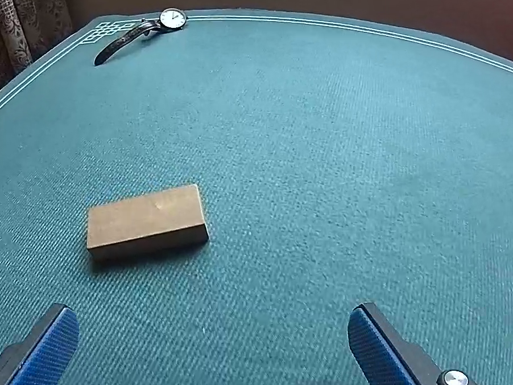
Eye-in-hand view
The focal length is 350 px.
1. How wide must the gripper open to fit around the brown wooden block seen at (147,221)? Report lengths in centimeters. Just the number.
3.0
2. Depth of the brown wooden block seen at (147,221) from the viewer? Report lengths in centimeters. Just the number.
16.6
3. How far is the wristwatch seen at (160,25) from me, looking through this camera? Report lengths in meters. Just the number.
0.363
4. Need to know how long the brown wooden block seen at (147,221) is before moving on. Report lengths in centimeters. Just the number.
5.9
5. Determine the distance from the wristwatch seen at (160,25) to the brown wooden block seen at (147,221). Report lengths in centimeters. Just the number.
29.4
